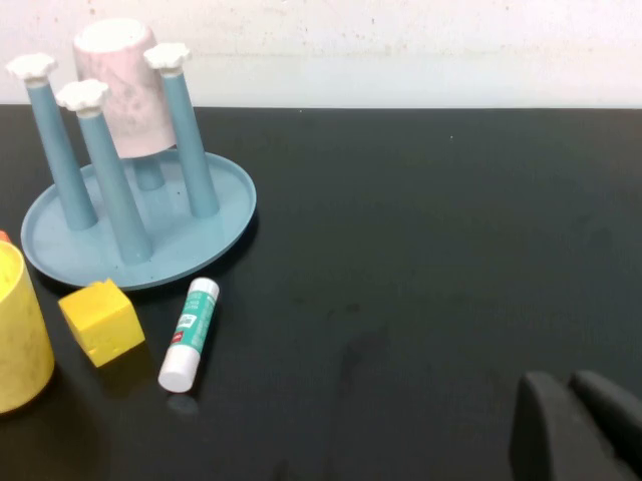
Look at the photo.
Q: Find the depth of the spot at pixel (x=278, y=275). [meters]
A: Around 0.409 meters.
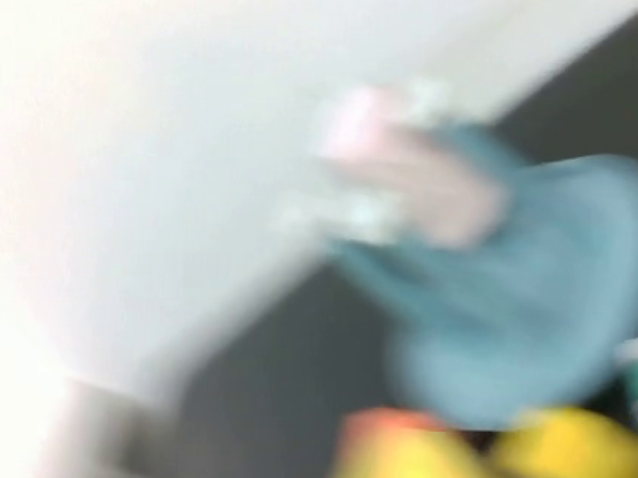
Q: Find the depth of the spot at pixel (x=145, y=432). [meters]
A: Around 0.856 meters.
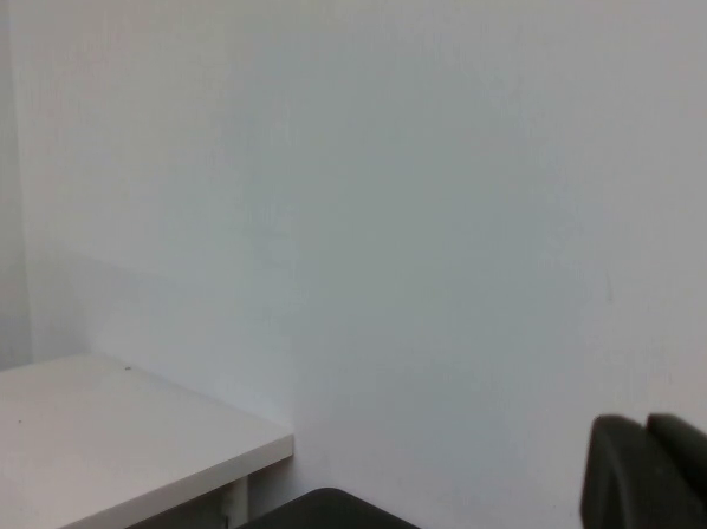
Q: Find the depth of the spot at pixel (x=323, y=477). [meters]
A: Around 0.857 meters.
